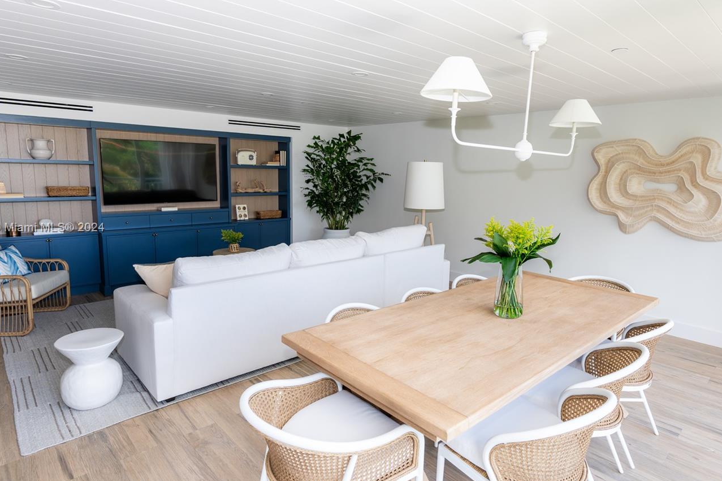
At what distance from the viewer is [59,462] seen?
7.43ft

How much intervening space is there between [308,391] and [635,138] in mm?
3979

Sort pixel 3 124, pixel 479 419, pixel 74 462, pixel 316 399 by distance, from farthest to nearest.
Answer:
pixel 3 124
pixel 74 462
pixel 316 399
pixel 479 419

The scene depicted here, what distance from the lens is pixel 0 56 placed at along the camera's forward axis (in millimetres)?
2938

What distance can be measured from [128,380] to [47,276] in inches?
77.5

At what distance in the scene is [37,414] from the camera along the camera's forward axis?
2.67m

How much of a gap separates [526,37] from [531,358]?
1.58 metres

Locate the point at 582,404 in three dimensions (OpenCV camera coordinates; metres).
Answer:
(0.87, 0.64, 1.65)

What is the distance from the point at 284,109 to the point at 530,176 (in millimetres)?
3129

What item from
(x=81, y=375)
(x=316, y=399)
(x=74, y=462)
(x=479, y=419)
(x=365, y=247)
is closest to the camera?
(x=479, y=419)

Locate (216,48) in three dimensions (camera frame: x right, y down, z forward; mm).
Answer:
(-888, -1185, 2630)

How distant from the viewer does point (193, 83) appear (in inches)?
147

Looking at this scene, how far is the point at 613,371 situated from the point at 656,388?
4.33 ft

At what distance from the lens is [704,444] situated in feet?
7.92

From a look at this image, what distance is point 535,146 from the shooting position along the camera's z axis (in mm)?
4889

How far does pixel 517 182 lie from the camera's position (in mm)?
5048

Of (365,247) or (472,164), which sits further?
(472,164)

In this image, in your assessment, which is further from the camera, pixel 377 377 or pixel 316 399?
pixel 316 399

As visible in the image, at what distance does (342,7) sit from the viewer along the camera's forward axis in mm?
1905

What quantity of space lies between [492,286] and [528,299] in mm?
361

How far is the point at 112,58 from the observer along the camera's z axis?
2920 millimetres

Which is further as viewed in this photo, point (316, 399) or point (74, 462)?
point (74, 462)

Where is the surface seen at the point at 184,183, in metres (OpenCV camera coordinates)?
(-2.44, -0.80, 5.98)
